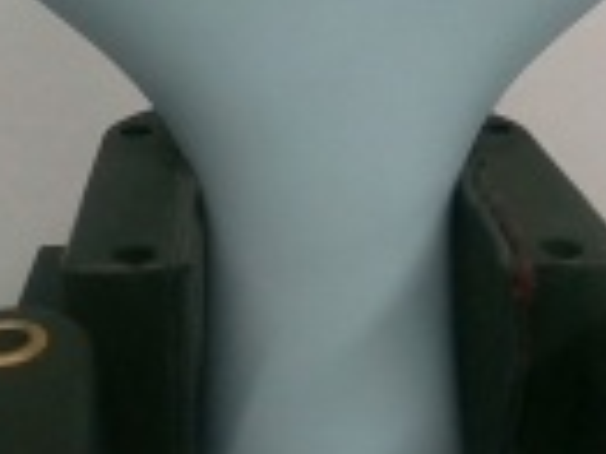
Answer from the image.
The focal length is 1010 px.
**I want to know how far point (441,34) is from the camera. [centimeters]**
It's roughly 8.4 cm from the lens.

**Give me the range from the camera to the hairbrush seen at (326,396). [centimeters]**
9.2 cm.

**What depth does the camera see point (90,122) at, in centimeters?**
Looks like 18.3 cm.

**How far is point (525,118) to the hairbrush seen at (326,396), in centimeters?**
Just about 12.3 cm.

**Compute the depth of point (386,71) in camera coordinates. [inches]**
Estimated at 3.4 in.

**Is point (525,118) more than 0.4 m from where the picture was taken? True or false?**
false

